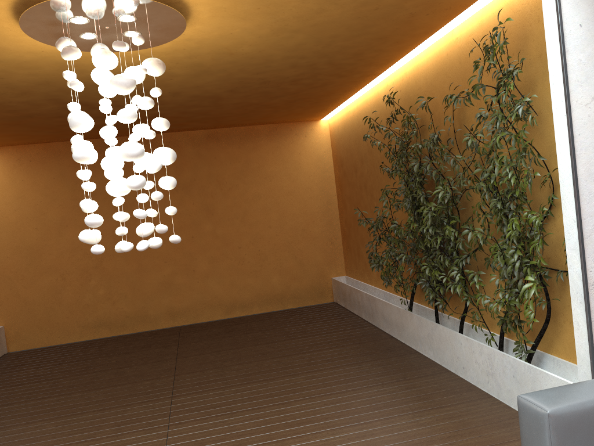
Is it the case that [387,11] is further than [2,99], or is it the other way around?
[2,99]

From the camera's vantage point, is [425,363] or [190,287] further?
[190,287]

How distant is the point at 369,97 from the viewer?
6.53 meters

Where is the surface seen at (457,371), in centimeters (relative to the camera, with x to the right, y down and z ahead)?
(141, 131, 454)

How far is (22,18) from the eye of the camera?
301cm

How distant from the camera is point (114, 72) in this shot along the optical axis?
14.9 ft

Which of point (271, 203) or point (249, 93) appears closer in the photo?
point (249, 93)

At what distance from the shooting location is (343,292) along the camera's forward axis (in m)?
7.89

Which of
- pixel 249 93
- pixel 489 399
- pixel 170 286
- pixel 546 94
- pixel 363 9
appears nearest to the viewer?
pixel 546 94

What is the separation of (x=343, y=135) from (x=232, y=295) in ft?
10.0

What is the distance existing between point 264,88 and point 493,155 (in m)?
2.77

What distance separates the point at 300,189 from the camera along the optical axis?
8396mm

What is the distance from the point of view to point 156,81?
16.2 feet

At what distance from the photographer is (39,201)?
25.0ft

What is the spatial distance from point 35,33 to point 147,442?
9.75ft

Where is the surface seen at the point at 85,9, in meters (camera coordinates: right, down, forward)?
(-1.23, -1.24, 2.99)

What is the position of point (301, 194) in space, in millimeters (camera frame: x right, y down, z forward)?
(81, -459, 8401)

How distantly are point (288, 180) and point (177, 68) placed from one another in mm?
3920

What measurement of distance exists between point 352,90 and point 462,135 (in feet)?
7.58

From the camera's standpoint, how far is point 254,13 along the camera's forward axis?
3.53 m

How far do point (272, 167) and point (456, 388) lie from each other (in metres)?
4.96

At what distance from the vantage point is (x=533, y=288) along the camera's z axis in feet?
9.74

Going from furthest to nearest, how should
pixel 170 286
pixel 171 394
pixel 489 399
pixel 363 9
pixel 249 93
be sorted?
pixel 170 286, pixel 249 93, pixel 171 394, pixel 489 399, pixel 363 9
